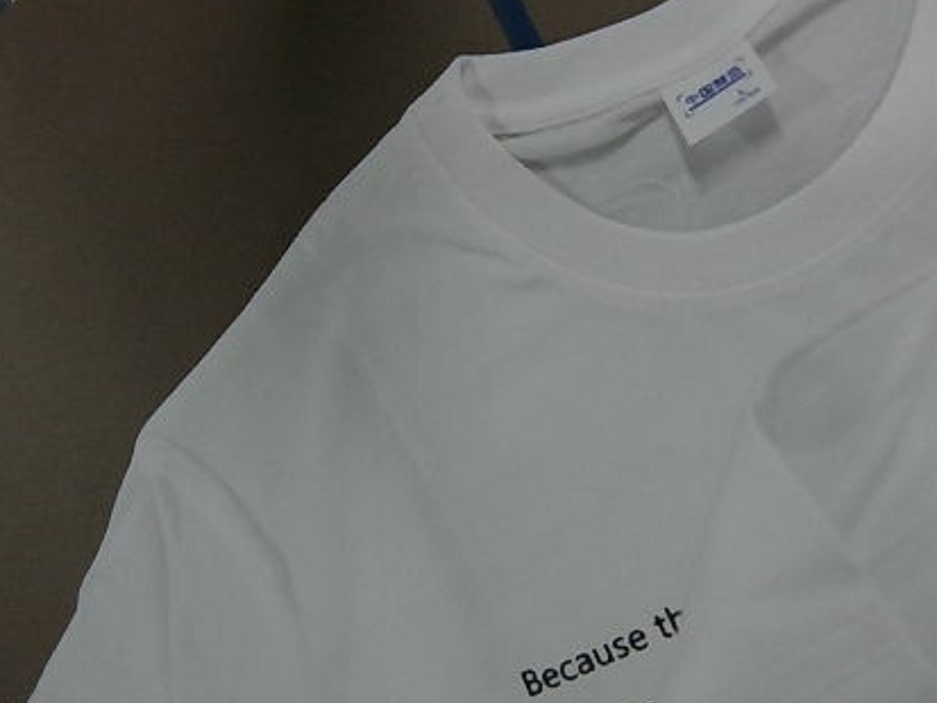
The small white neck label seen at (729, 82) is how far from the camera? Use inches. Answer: 12.9in
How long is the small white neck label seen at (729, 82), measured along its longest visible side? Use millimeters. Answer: 31mm
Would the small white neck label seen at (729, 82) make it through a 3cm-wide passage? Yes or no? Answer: Yes
